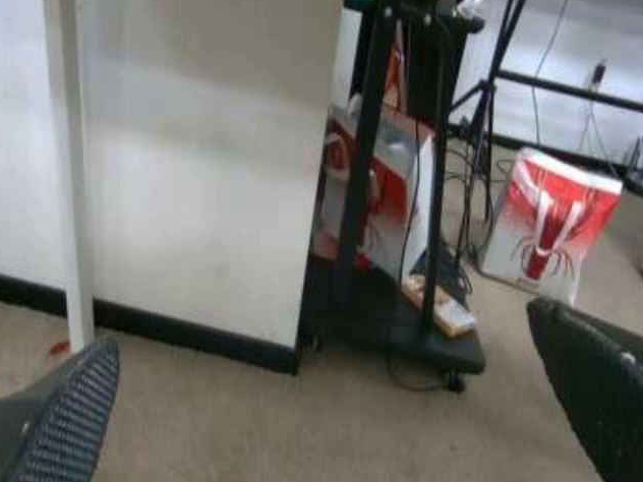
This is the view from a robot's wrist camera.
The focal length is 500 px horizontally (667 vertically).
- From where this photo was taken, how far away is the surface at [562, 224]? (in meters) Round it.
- approx. 1.49 m
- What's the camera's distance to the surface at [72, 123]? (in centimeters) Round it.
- approx. 80 cm
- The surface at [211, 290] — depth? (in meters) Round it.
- approx. 0.98 m
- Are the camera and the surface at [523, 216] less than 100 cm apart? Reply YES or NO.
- NO
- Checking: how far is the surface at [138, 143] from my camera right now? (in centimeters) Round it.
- approx. 89 cm
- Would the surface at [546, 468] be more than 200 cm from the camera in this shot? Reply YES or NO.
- NO
